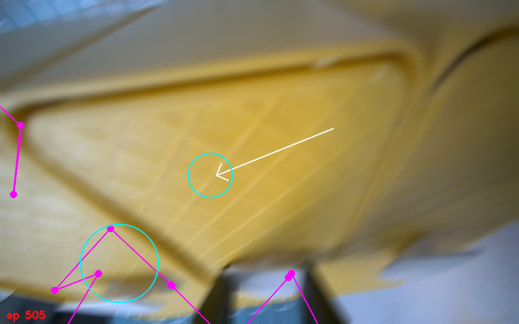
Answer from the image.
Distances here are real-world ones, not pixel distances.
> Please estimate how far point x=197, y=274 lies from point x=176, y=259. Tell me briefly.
The distance of point x=197, y=274 from point x=176, y=259 is about 23 mm.
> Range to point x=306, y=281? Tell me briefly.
The camera sees point x=306, y=281 at a depth of 79 mm.
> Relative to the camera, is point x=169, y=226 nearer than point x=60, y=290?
yes
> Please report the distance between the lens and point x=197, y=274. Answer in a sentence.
Seen from the camera, point x=197, y=274 lies at a depth of 96 mm.
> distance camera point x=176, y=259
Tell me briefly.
The depth of point x=176, y=259 is 80 mm.
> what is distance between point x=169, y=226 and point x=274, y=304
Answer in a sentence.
The real-world distance between point x=169, y=226 and point x=274, y=304 is approximately 619 mm.
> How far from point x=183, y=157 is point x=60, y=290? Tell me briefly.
The distance from point x=60, y=290 to point x=183, y=157 is 112 mm.
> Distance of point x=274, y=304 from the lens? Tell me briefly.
Point x=274, y=304 is at a depth of 556 mm.
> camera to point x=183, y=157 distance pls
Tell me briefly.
The depth of point x=183, y=157 is 46 mm.
